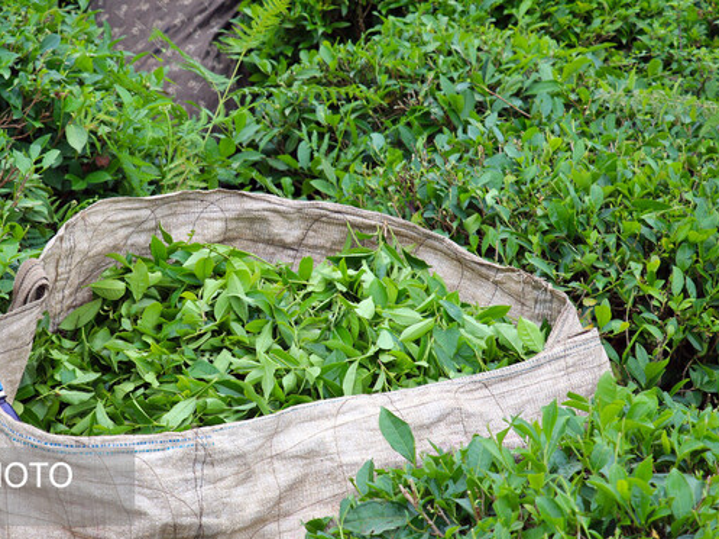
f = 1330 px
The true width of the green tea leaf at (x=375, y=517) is 0.03 m.
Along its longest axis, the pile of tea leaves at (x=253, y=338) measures 0.61 m.
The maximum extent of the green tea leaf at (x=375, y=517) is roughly 0.06 m.
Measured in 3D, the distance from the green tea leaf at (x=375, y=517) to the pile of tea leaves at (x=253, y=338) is 0.38 m.
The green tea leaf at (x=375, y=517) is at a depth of 1.28 m.
